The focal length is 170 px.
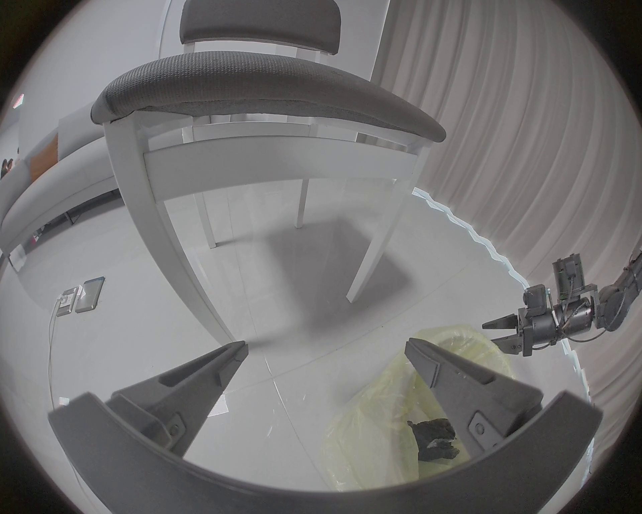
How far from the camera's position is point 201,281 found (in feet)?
1.452

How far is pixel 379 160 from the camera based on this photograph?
18.3 cm

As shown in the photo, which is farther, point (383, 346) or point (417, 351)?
point (383, 346)

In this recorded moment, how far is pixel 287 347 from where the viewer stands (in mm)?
367

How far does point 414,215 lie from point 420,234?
22.7cm

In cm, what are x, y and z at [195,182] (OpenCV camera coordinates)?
(-9.3, -5.6, 10.4)

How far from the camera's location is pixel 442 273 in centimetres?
64.3

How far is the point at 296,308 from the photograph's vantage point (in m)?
0.444

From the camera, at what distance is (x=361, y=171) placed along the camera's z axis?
183mm

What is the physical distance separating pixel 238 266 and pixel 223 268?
49 millimetres

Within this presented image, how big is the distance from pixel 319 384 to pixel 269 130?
2.038 ft

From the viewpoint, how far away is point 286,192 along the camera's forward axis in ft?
2.991

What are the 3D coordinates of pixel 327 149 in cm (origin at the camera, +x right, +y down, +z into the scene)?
(0.5, -9.9, 14.1)

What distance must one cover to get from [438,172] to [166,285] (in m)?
1.818

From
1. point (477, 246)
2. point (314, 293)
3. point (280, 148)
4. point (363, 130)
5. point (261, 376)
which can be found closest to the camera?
point (280, 148)

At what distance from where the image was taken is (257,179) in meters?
0.132

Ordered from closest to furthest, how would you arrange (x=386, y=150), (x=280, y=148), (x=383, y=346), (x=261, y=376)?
(x=280, y=148) < (x=386, y=150) < (x=261, y=376) < (x=383, y=346)

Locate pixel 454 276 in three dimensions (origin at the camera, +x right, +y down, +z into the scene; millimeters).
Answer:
(583, 82, 645)

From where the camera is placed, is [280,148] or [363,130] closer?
[280,148]

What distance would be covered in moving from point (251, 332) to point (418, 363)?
0.392 m

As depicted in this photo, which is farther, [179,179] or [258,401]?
[258,401]

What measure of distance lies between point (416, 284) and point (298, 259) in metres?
0.429

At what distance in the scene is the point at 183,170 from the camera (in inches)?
3.63
